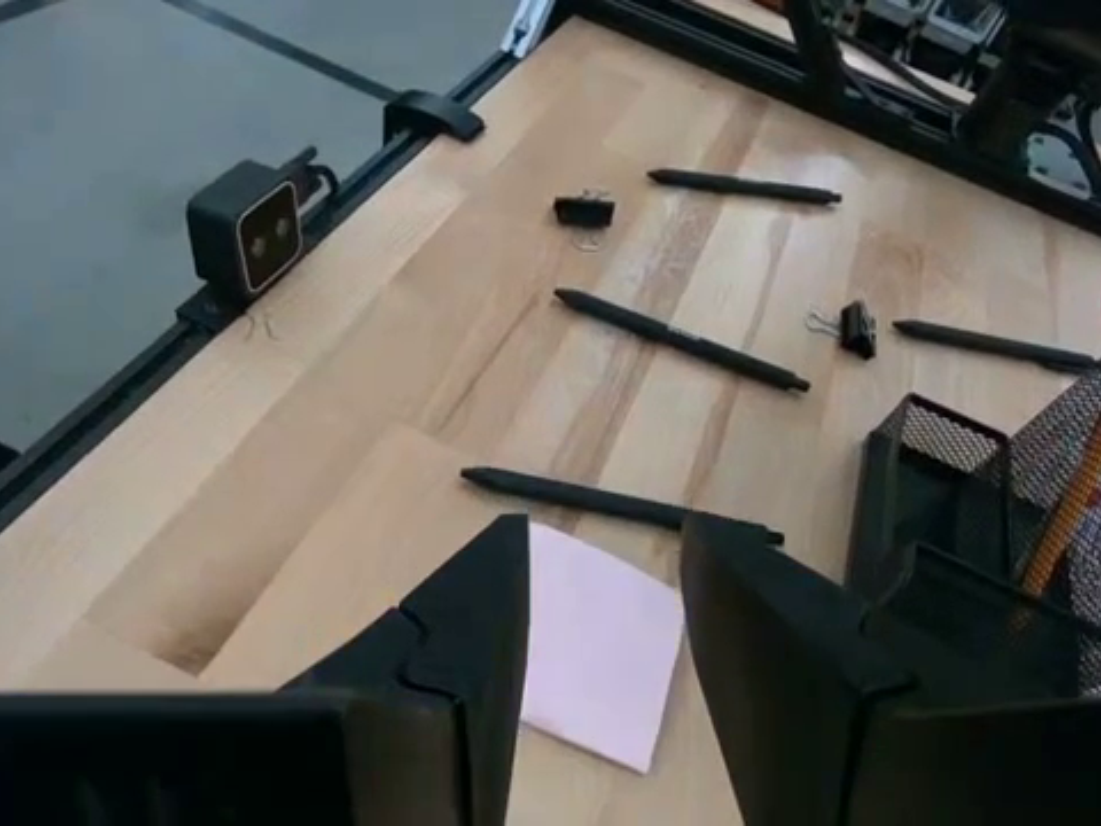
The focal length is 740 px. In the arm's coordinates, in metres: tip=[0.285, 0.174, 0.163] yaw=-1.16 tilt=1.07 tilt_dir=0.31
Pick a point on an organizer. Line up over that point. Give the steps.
Organizer: at (1079, 540)
Where the gripper would land: (467, 814)
Error right in the image ≈ 0.237 m
Error up in the image ≈ 0.098 m
Image right, in the arm's axes = (cos(yaw), sin(yaw)) = (cos(-1.16), sin(-1.16)) = (0.399, -0.917)
Image up, in the arm's axes = (-sin(yaw), cos(yaw)) = (0.917, 0.399)
Move = error right · image right + error up · image up = 0.237 · (0.399, -0.917) + 0.098 · (0.917, 0.399) = (0.184, -0.178) m
Goal = tip + move = (0.285, 0.174) + (0.184, -0.178) = (0.469, -0.004) m
Length of the move = √(0.184² + (-0.178)²) = 0.256 m
Lined up already (within 0.02 m)? 0.256 ≥ 0.02, so no
